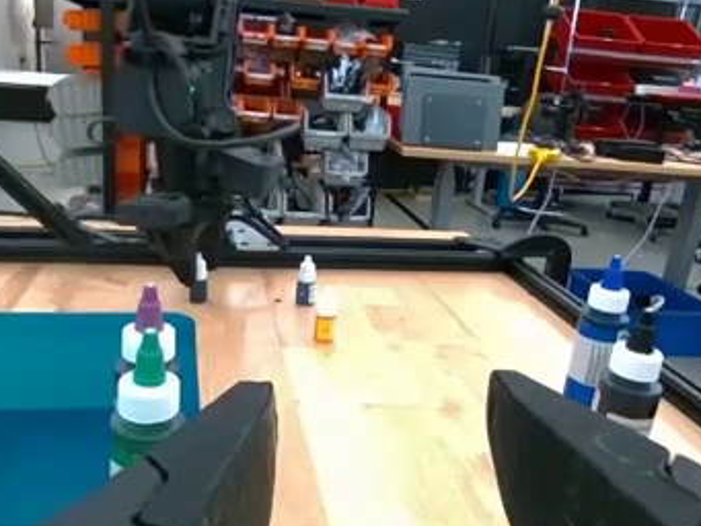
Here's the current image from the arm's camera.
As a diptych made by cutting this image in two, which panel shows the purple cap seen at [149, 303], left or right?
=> left
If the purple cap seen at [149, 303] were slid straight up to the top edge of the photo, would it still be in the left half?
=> yes
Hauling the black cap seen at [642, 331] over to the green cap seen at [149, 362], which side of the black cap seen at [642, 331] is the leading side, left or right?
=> left
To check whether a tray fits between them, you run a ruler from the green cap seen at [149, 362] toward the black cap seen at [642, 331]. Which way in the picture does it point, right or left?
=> right
